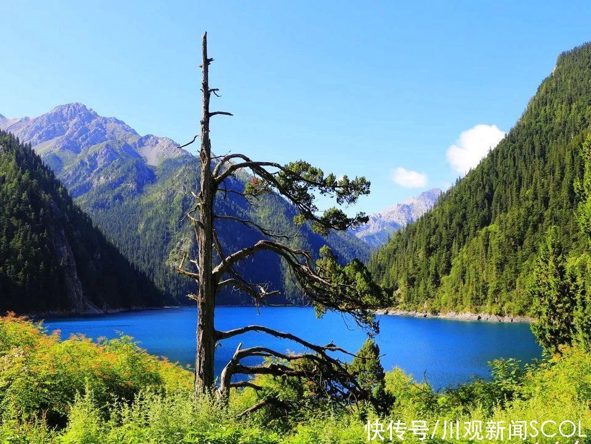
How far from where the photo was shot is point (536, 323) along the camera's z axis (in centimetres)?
3691

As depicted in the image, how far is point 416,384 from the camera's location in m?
15.0

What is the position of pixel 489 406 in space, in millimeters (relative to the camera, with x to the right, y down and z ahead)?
(4865, 4625, 11805)

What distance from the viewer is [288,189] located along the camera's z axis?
9289mm

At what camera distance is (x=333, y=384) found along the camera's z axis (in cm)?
964

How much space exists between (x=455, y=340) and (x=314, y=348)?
2456 inches

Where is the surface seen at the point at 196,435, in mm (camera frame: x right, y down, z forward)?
(-1147, 2468, 5445)

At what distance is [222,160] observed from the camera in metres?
8.71

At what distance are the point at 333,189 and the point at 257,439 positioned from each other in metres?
5.26

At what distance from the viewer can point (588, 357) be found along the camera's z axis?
48.9 ft

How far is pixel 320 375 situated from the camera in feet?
29.4

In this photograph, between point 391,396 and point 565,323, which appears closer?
point 391,396

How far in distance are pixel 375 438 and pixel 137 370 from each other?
26.3 ft

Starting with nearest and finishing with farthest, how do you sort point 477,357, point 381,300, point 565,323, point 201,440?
point 201,440
point 381,300
point 565,323
point 477,357

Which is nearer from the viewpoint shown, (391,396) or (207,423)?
(207,423)

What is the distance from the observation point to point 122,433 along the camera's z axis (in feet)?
18.2

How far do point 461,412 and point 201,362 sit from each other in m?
5.89

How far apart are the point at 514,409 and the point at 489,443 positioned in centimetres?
371

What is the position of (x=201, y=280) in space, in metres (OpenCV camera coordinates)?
(-1.69, 1.06, 8.45)

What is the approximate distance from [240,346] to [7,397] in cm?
399

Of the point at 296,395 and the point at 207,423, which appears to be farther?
the point at 296,395

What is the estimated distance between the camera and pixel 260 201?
367 inches

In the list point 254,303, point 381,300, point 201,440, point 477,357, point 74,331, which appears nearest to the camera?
point 201,440
